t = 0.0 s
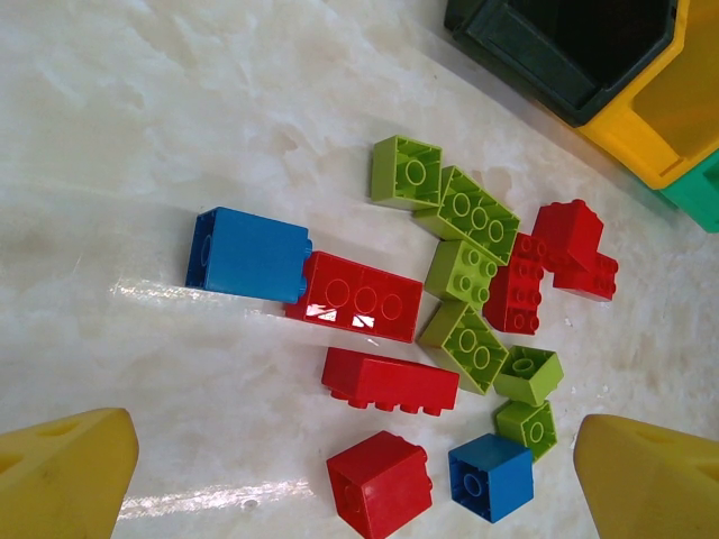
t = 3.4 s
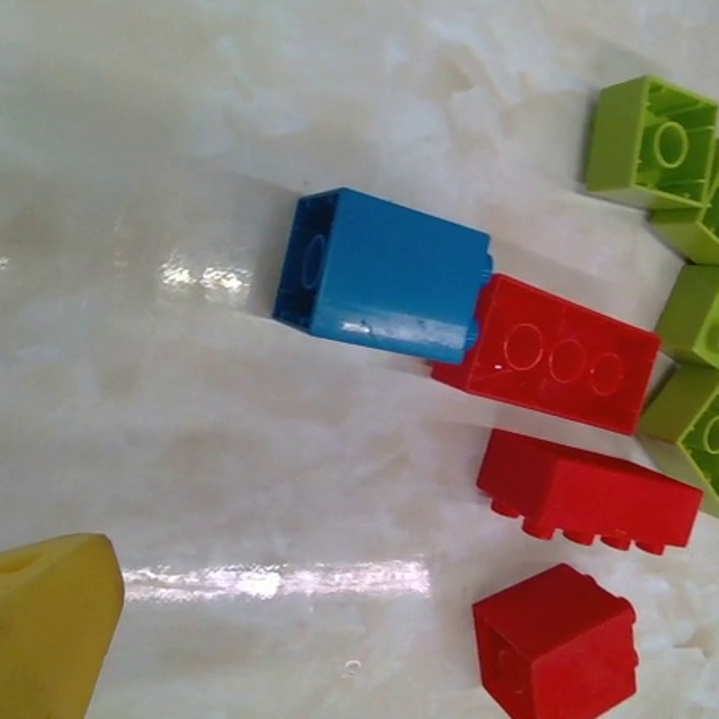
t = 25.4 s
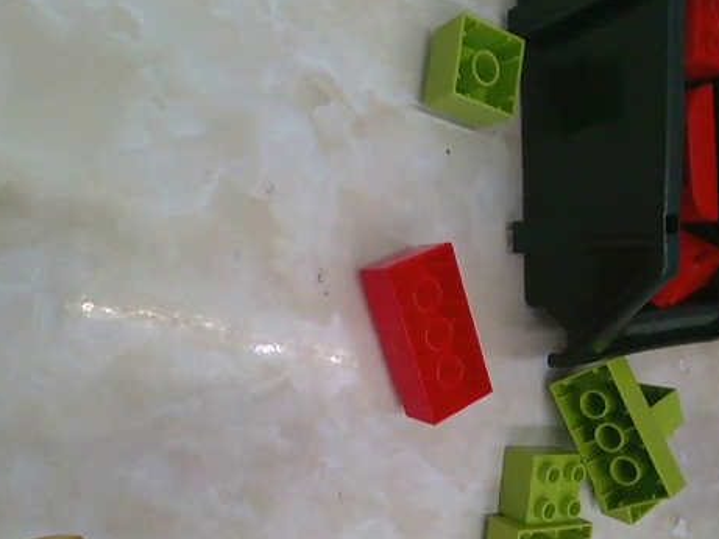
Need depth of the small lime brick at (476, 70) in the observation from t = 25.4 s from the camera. 0.244 metres
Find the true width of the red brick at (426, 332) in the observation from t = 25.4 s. 0.038 metres
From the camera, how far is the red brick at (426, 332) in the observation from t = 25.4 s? 0.233 metres
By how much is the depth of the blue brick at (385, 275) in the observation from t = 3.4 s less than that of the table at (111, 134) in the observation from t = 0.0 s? 0.037 metres
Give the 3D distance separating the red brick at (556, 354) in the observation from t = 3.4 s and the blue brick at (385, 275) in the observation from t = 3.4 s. 0.061 metres
